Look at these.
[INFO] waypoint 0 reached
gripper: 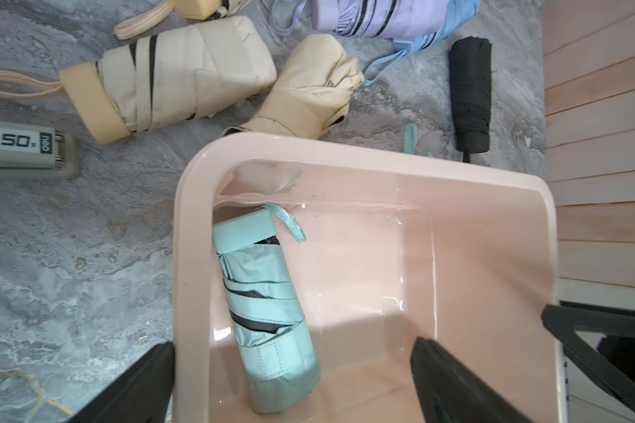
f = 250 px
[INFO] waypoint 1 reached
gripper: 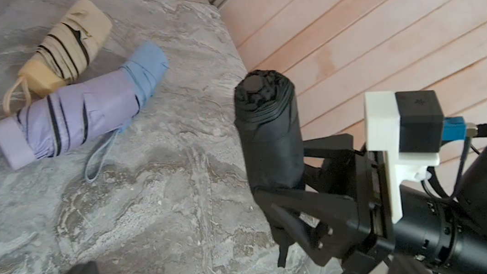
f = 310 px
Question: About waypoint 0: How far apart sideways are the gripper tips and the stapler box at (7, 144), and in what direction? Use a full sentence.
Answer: Measured left/right from the fingertips, the stapler box at (7, 144) sits 17.5 centimeters to the left.

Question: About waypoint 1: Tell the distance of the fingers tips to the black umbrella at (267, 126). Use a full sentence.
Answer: The black umbrella at (267, 126) sits 13.5 centimeters from the gripper's fingertips.

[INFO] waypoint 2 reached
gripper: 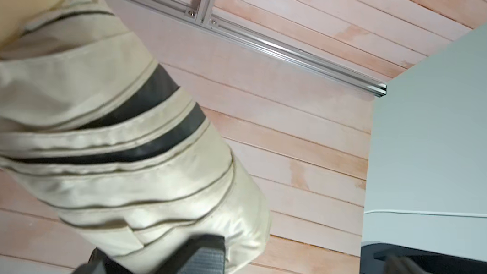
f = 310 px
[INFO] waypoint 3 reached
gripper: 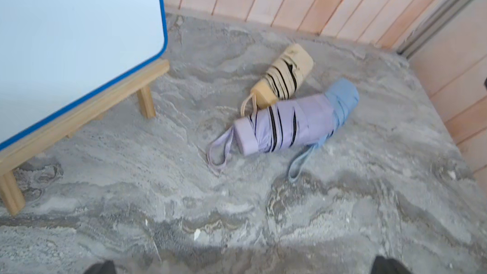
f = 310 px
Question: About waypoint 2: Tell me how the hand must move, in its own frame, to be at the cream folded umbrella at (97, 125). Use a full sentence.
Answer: Using the gripper's own axes, the move from the fingertips to the cream folded umbrella at (97, 125) is 4.8 centimeters to the left, 3.5 centimeters up and 2.3 centimeters forward.

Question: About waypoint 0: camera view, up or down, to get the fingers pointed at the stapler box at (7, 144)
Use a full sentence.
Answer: In image space, the end effector points at the stapler box at (7, 144) after moving up.

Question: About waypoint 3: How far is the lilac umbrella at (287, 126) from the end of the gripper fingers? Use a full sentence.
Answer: The straight-line distance between the gripper tips and the lilac umbrella at (287, 126) is 35.6 centimeters.

